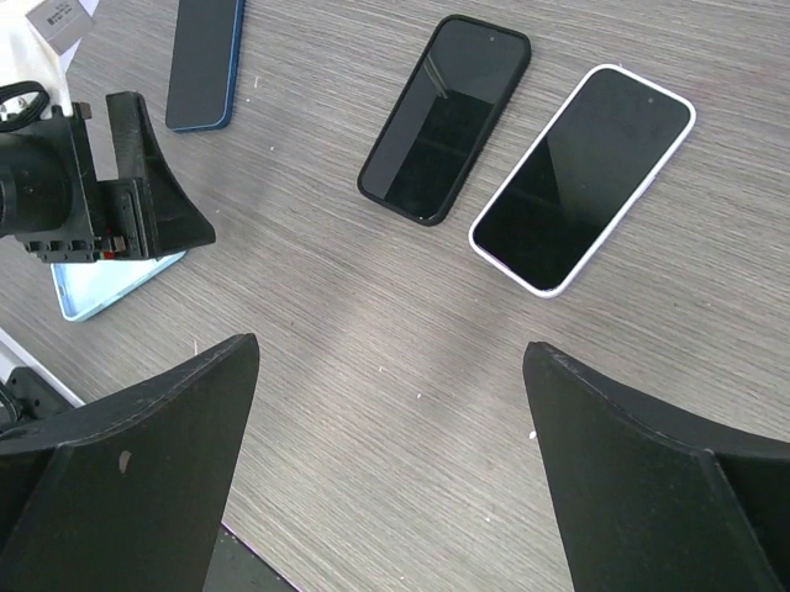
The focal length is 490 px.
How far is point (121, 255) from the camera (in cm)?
30.1
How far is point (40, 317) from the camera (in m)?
0.479
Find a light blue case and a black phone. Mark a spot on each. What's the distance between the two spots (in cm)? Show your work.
Light blue case: pixel (87, 286), depth ≈ 45.6 cm
Black phone: pixel (473, 64), depth ≈ 34.5 cm
Gap across the image ≈ 38.4 cm
Depth gap = 45.6 - 34.5 = 11.1 cm
Distance = √(gap across the image² + depth gap²) = √(38.4² + 11.1²) = 40.0 cm
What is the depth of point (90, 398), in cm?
44.3
